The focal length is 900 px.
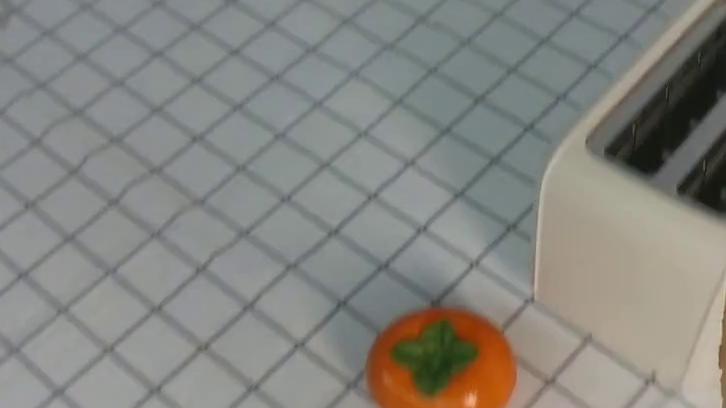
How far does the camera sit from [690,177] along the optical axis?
1.411 feet

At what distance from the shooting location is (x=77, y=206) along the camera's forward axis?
0.71m

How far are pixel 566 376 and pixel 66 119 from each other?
0.45m

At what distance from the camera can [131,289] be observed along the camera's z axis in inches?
25.75

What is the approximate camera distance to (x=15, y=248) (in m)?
0.69

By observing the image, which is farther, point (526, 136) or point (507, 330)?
point (526, 136)

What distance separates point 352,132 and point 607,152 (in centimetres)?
28.9

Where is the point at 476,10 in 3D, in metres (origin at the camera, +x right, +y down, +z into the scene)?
(0.094, -0.160, 0.756)

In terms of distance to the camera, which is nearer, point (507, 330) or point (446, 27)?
point (507, 330)

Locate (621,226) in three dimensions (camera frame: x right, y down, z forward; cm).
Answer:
(12.6, 1.1, 43.1)

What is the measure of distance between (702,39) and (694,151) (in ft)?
0.26

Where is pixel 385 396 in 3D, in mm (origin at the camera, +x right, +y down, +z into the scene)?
(13, 111, 517)

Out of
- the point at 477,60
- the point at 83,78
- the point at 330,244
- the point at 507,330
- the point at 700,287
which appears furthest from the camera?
the point at 83,78

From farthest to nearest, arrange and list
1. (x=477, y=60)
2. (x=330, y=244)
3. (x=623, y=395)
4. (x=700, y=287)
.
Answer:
1. (x=477, y=60)
2. (x=330, y=244)
3. (x=623, y=395)
4. (x=700, y=287)

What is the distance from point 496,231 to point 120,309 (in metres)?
0.26

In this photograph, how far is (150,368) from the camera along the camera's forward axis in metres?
0.61

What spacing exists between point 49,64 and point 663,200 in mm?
562

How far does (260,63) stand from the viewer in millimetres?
764

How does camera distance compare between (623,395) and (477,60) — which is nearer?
(623,395)

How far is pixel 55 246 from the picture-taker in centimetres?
69.0

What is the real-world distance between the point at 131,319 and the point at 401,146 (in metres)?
0.23

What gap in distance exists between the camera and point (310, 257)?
64.3 cm

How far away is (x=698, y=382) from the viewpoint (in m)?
0.51
